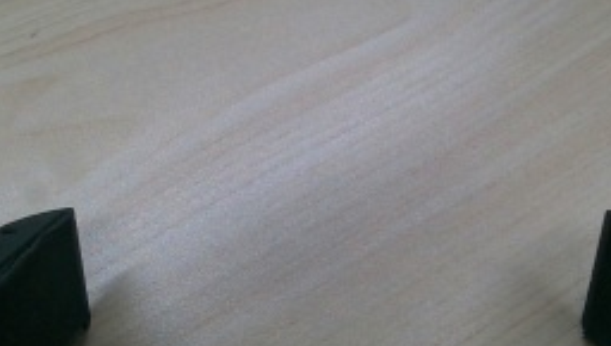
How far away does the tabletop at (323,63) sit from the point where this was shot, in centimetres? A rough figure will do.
13 centimetres
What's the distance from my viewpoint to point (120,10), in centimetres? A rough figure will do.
13 centimetres
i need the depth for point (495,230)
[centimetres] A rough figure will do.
11 centimetres
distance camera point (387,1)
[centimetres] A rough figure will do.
14 centimetres
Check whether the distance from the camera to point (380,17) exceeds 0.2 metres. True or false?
false
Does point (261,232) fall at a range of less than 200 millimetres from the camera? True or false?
true
